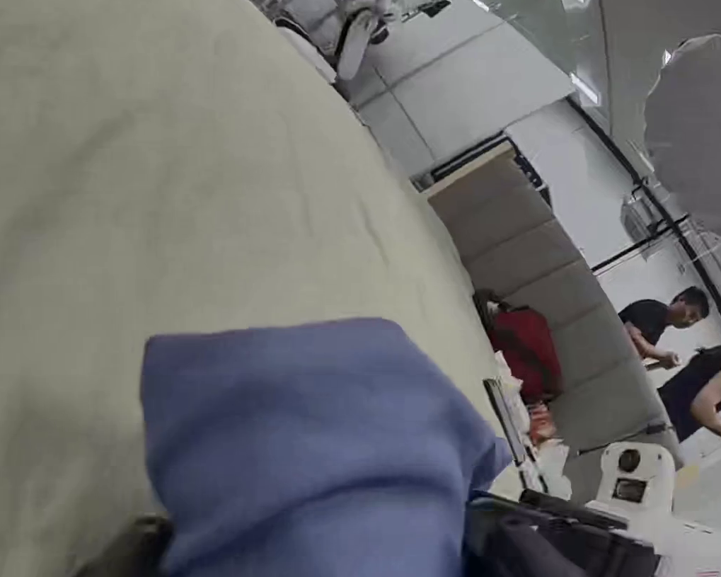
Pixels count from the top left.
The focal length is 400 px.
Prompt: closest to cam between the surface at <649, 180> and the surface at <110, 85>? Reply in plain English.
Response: Between the surface at <649, 180> and the surface at <110, 85>, the lens is nearest to the surface at <110, 85>.

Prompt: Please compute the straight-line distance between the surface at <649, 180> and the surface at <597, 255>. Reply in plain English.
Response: The Euclidean distance from the surface at <649, 180> to the surface at <597, 255> measures 1757 millimeters.

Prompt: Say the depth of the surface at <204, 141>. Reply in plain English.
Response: The camera sees the surface at <204, 141> at a depth of 210 millimeters.

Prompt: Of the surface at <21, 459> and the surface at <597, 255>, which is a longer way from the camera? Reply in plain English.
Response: Ranking the surface at <21, 459> and the surface at <597, 255> by depth, the farther comes out as the surface at <597, 255>.

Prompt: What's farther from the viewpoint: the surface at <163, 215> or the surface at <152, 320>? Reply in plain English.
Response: Comparing how far the surface at <163, 215> and the surface at <152, 320> are from the camera, the farther is the surface at <163, 215>.

